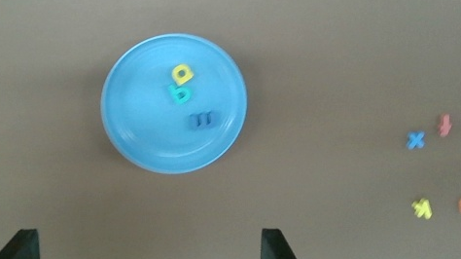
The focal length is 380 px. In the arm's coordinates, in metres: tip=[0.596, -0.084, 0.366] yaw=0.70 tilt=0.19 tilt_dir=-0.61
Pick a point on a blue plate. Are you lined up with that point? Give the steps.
Blue plate: at (175, 97)
Where the gripper would land: (153, 69)
Gap right in the picture ≈ 0.029 m
Gap up in the picture ≈ -0.040 m
Picture right, in the arm's axes = (cos(yaw), sin(yaw)) = (cos(0.70), sin(0.70)) = (0.765, 0.644)
Picture up, in the arm's axes = (-sin(yaw), cos(yaw)) = (-0.644, 0.765)
Move = gap right × picture right + gap up × picture up = 0.029 × (0.765, 0.644) + (-0.040) × (-0.644, 0.765) = (0.048, -0.012) m
New position = tip + move = (0.596, -0.084) + (0.048, -0.012) = (0.644, -0.096) m
Length of the move = √(0.048² + (-0.012)²) = 0.049 m
Lined up (within 0.02 m)? 0.049 ≥ 0.02, so no
